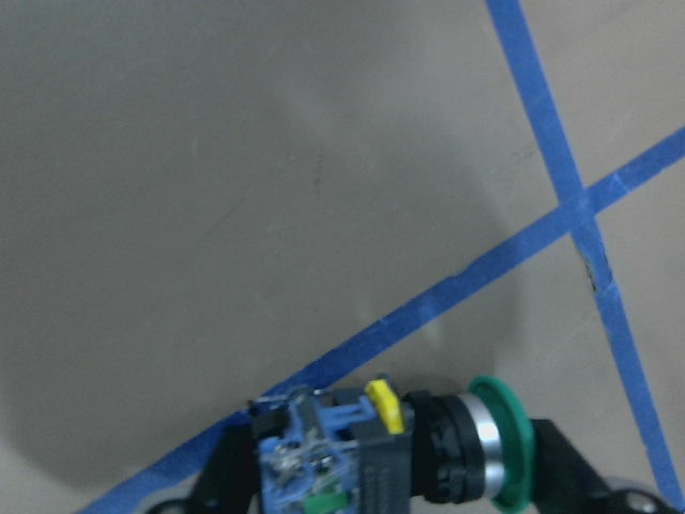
Give an estimate of the distance between the green-capped button at (428,451) and the point at (237,443). (Unit: mm)
Not visible? Then just say "not visible".
Estimated: 47 mm.

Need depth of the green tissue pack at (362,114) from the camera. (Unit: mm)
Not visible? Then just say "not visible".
not visible

